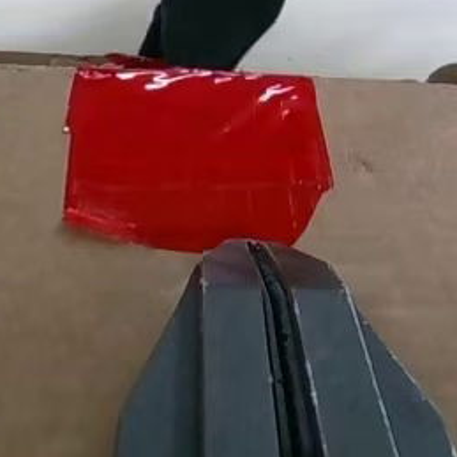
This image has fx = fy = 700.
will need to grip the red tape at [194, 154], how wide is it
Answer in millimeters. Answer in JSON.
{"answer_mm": 45}

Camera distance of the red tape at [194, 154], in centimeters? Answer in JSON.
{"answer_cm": 11.9}

